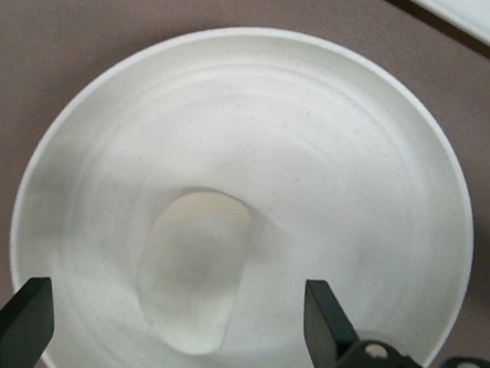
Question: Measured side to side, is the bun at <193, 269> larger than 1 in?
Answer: yes

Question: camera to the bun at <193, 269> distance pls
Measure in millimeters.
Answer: 188 mm

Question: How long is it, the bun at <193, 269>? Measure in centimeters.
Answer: 6.9 cm

